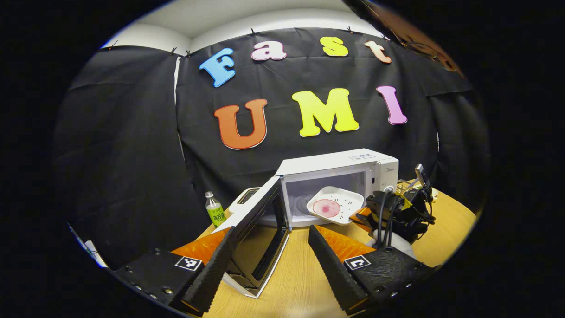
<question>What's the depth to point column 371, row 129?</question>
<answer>28.1 inches</answer>
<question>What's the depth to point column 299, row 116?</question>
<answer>29.5 inches</answer>
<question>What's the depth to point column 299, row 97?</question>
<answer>29.1 inches</answer>
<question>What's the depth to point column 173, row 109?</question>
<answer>25.6 inches</answer>
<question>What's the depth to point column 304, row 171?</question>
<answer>16.2 inches</answer>
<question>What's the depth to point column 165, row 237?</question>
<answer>19.6 inches</answer>
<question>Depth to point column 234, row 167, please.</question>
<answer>29.9 inches</answer>
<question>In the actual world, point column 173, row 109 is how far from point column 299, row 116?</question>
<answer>29.1 inches</answer>
